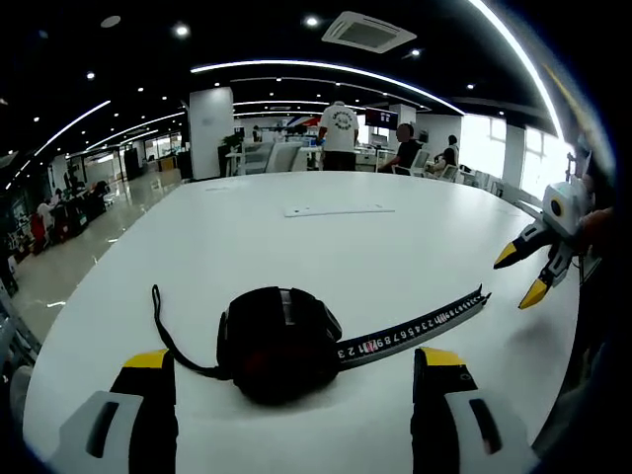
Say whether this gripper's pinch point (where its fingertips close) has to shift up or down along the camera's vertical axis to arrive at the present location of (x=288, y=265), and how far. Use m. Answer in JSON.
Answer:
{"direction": "up", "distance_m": 0.036}

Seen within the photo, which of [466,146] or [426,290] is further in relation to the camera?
[466,146]

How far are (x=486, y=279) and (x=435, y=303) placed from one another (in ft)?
0.474

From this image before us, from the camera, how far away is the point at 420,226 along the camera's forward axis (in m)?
0.424

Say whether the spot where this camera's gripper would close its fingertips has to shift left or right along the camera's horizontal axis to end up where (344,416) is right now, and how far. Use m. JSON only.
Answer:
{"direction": "right", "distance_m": 0.026}

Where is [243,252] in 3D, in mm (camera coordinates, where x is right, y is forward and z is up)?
(-102, 328, -4)

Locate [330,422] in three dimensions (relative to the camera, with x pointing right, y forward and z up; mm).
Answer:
(18, 121, -133)

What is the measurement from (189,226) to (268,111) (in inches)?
242.98

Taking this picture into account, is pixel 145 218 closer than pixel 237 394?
No

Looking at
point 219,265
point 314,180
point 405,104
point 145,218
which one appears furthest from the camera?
point 405,104

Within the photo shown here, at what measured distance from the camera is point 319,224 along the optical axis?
1.370 feet

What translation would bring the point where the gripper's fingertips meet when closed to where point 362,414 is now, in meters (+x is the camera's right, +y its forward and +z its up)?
(0.041, 0.009, -0.072)

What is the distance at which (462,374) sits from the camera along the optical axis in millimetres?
62

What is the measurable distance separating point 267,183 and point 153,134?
6.257m

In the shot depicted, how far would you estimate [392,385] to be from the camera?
144mm

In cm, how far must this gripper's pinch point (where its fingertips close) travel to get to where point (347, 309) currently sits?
11.9

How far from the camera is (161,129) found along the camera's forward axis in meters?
4.182

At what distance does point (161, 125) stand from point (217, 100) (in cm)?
213.5

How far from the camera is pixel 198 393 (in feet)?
0.436

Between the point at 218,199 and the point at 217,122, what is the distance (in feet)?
15.168

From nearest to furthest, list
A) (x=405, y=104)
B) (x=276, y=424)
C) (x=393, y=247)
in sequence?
(x=276, y=424), (x=393, y=247), (x=405, y=104)

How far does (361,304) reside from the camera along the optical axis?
23.3 centimetres

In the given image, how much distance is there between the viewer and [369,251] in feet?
1.090

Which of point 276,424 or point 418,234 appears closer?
point 276,424

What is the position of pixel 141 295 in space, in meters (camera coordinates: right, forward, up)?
(-0.236, 0.227, -0.066)

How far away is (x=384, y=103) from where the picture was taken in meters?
5.168

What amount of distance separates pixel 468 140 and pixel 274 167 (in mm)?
5788
